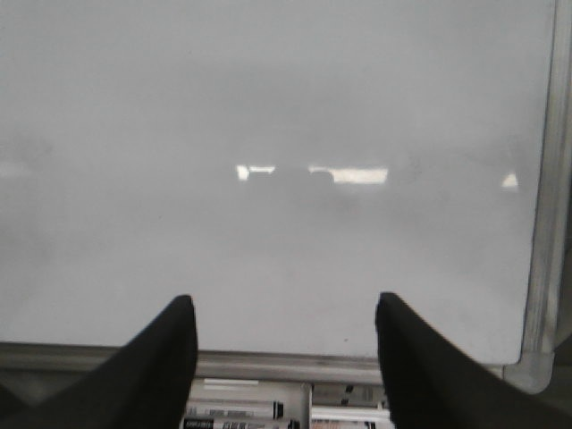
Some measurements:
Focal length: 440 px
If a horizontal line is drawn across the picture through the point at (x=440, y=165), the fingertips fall below it.
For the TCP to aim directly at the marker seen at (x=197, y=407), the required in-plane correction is 0.06 m to the left and 0.16 m down.
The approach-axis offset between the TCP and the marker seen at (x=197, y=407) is 0.13 m.
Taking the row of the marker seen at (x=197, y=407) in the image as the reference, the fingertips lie above it.
